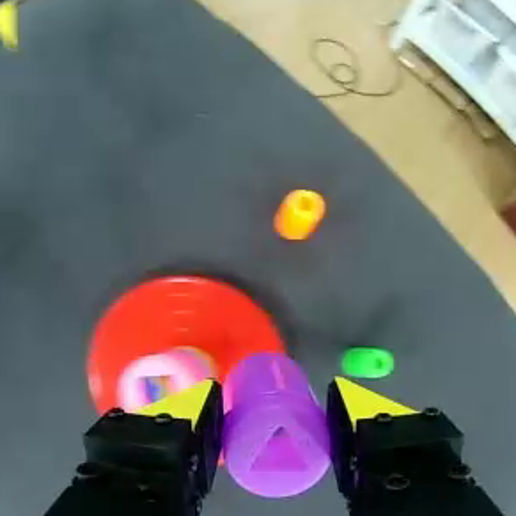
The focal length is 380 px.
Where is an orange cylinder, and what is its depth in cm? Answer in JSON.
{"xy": [298, 217], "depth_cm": 31.9}
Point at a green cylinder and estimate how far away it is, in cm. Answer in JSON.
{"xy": [366, 362], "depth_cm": 29.8}
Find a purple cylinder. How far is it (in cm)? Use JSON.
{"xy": [275, 437], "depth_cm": 10.5}
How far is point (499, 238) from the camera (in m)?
1.305
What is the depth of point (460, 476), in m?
0.066
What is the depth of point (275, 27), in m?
1.394
